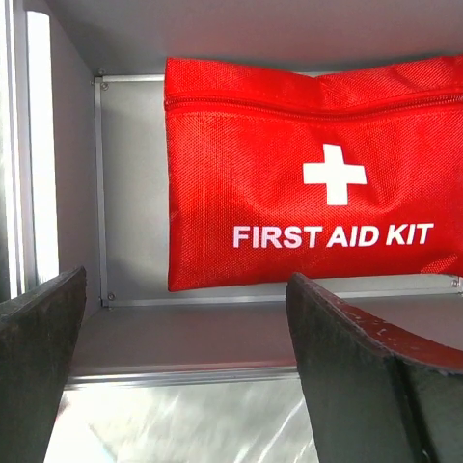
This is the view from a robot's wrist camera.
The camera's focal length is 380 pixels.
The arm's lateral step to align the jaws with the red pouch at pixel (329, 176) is 3.1 inches to the right.
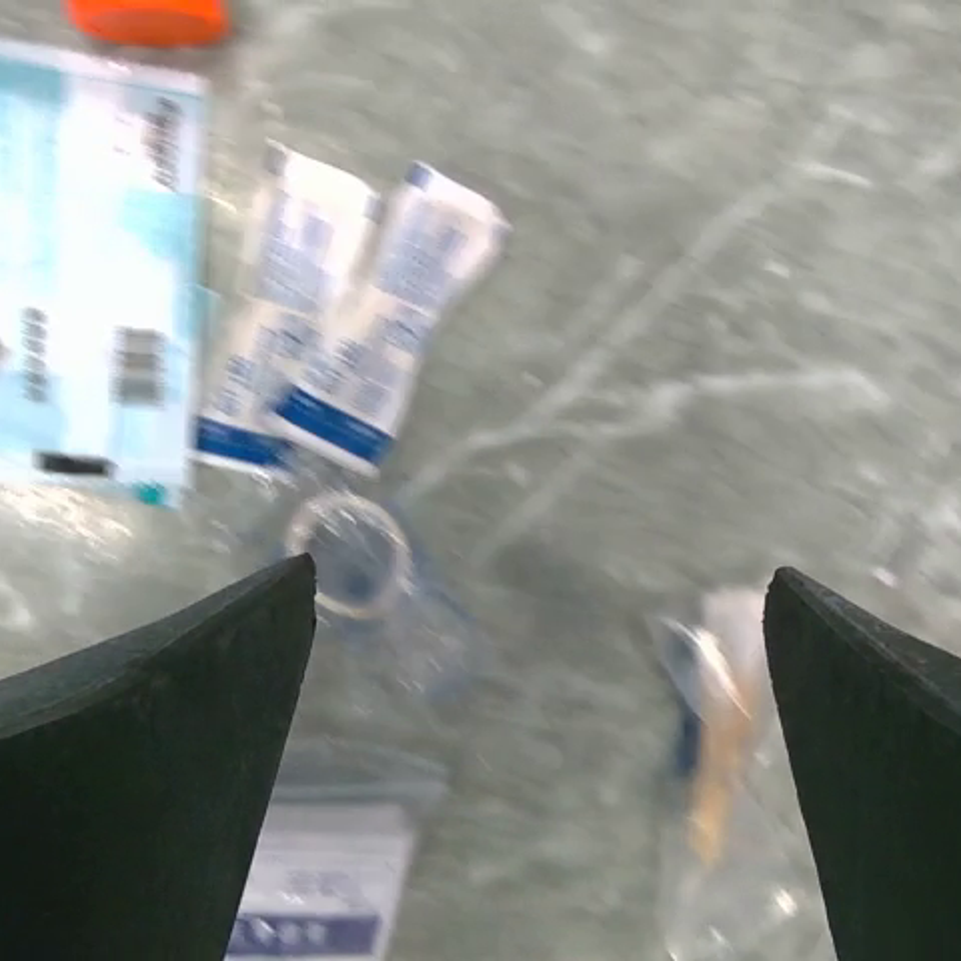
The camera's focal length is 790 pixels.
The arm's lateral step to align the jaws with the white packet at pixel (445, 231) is 1.2 inches to the left.
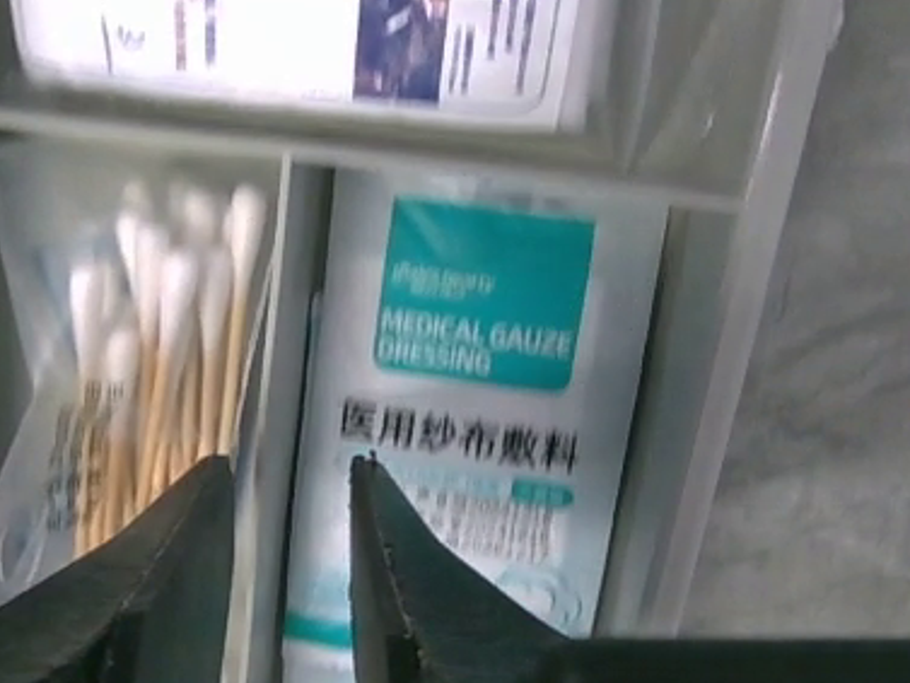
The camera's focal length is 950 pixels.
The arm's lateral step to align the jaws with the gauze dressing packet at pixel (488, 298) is 1.4 inches to the right.
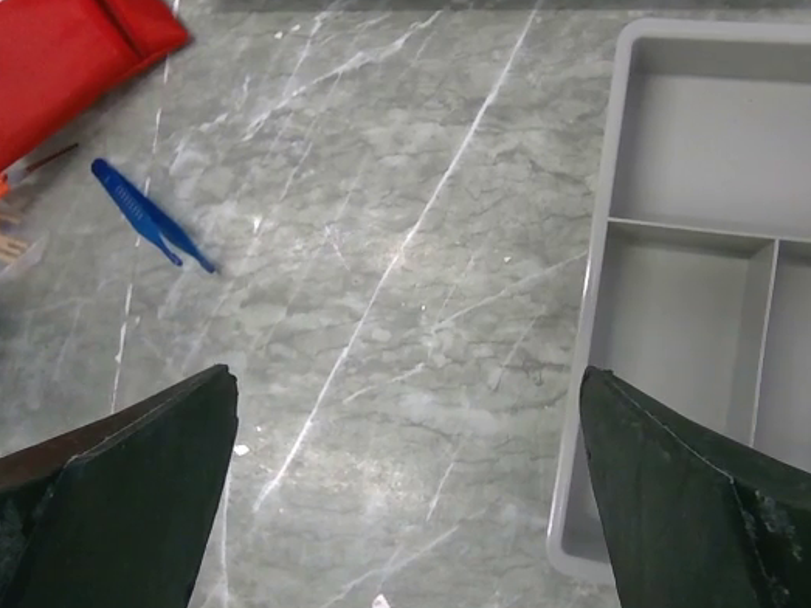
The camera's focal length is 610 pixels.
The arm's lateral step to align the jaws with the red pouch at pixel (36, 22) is 8.5 inches to the left.
